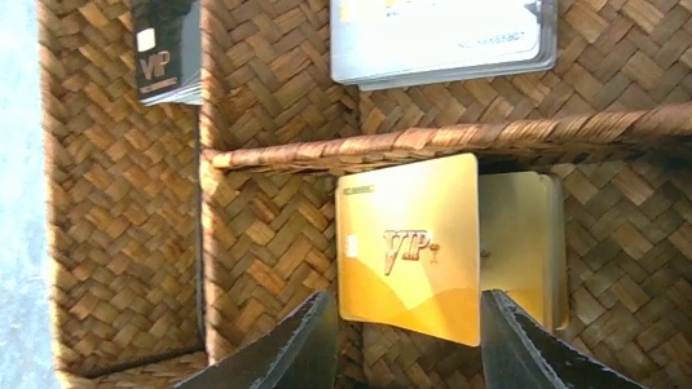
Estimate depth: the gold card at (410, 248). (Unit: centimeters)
19.0
